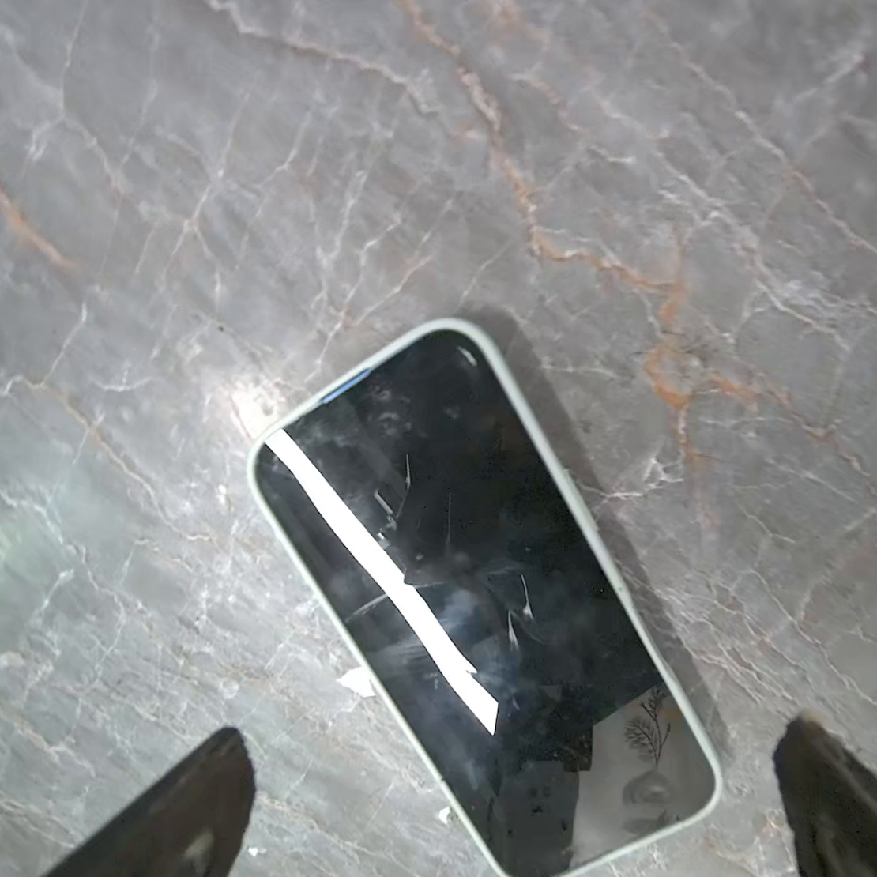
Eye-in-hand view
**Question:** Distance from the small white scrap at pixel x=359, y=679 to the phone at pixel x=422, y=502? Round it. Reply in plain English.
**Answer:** ~0.06 m

